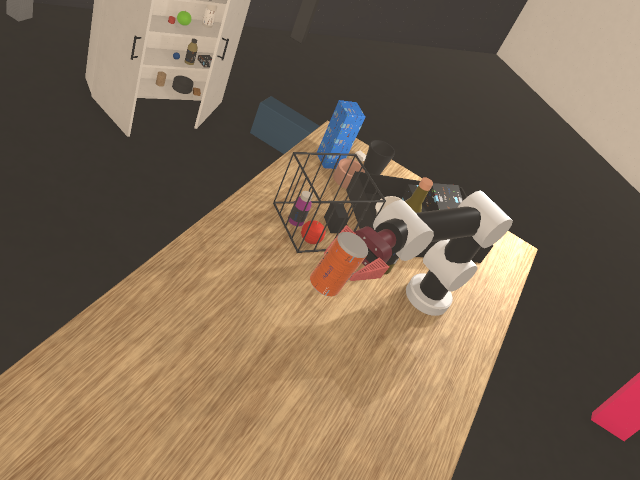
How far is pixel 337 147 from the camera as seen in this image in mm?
1922

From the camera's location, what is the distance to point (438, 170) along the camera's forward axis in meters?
4.07

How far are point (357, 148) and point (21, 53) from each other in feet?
7.52

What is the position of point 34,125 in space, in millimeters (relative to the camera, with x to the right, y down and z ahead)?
(-1379, -553, 3064)

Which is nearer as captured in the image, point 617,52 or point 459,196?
point 459,196

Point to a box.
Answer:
(336, 217)

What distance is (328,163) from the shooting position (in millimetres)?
1959

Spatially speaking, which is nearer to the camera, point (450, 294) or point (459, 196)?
point (450, 294)

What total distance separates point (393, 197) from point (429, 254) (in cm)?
26.4

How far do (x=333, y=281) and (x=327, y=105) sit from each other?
3122mm

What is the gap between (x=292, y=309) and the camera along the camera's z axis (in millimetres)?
1508

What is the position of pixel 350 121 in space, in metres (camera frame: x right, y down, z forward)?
(0.089, -0.348, 1.861)

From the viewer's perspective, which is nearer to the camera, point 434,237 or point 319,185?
point 434,237

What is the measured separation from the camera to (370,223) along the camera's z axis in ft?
5.76

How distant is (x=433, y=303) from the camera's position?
1.64 meters

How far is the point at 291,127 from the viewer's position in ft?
11.46

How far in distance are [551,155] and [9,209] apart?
3772 mm

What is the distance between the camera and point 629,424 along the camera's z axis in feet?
9.37

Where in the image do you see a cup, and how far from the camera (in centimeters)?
(378, 156), 195.5 centimeters
